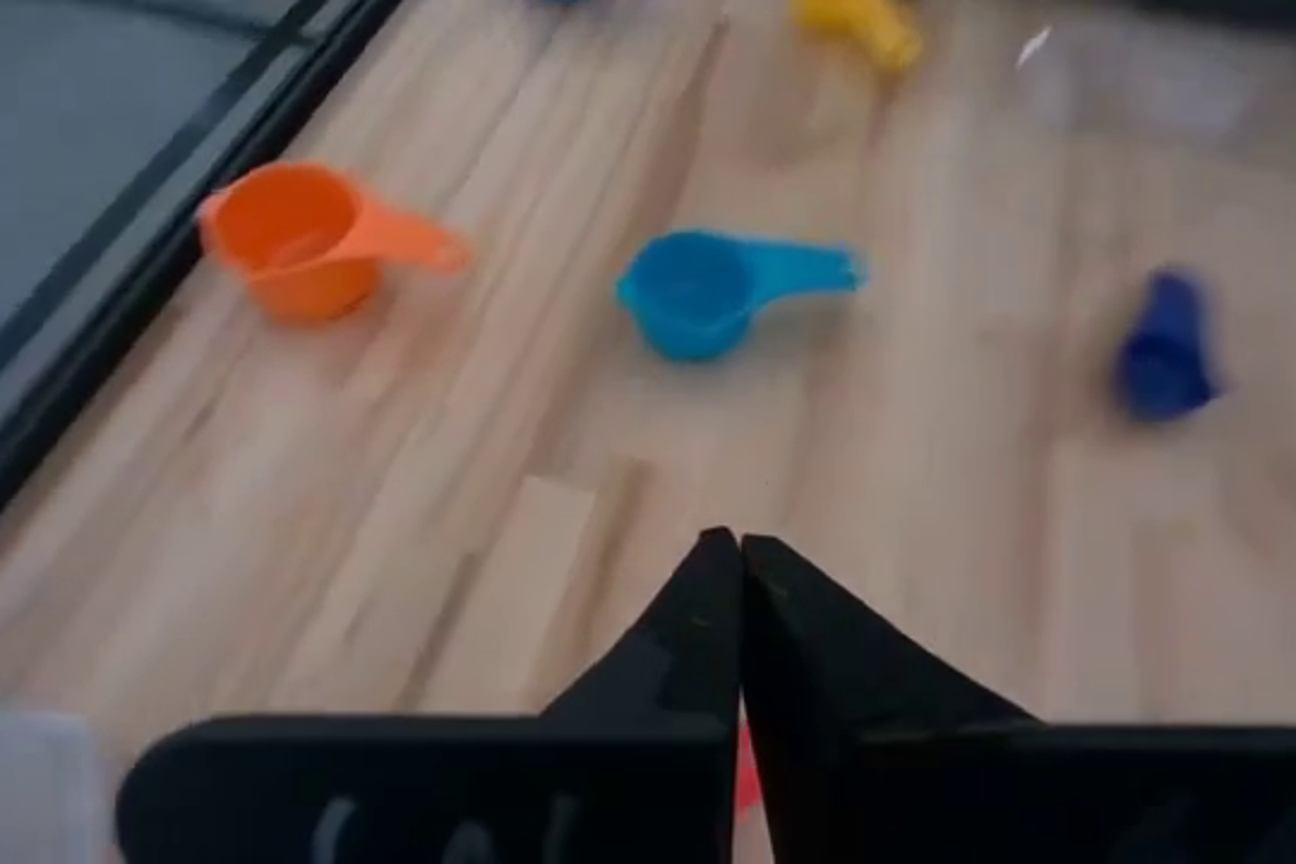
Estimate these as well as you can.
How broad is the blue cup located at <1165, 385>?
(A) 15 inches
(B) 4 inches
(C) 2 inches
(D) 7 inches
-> (C)
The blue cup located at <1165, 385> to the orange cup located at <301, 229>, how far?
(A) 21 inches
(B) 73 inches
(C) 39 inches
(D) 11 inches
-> (A)
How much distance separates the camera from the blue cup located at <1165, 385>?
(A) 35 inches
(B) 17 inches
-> (B)
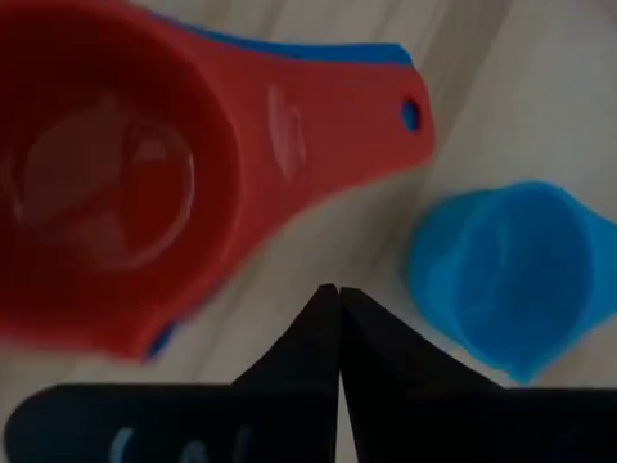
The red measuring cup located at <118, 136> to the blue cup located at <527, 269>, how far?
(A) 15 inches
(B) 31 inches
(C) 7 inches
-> (C)
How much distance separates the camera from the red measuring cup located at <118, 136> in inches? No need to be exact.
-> 5 inches
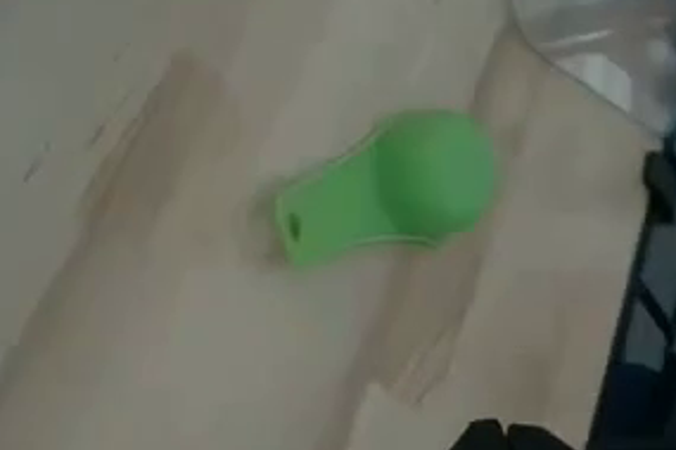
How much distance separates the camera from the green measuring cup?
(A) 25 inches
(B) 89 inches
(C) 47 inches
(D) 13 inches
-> (D)
